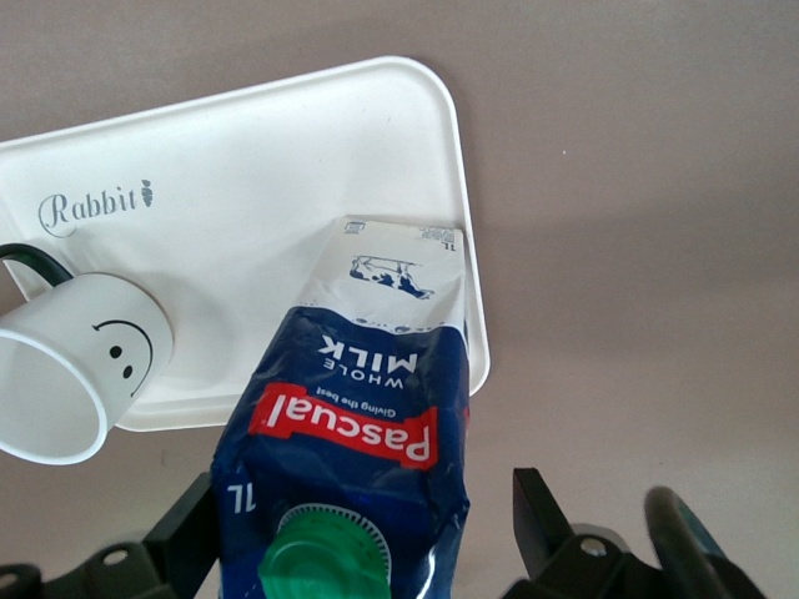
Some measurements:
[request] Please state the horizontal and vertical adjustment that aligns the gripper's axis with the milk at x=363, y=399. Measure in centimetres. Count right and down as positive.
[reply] 0, -3
